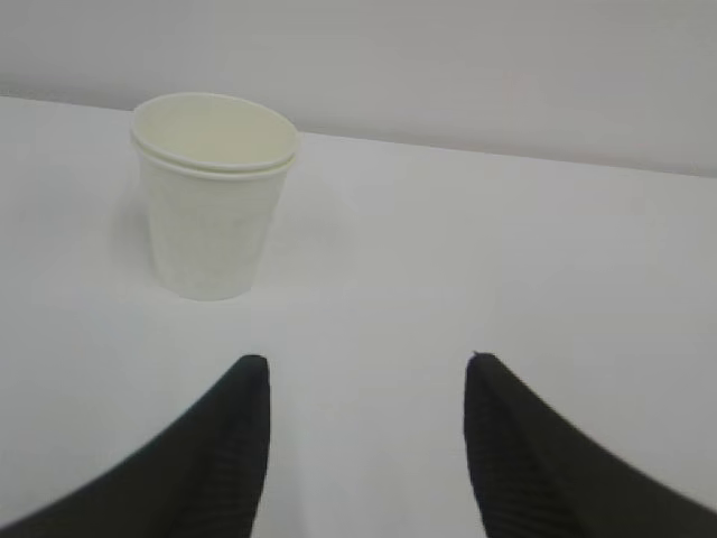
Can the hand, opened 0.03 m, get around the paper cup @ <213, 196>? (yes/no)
No.
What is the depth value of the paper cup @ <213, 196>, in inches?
Around 9.4 in.
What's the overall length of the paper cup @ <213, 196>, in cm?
Around 10.3 cm.
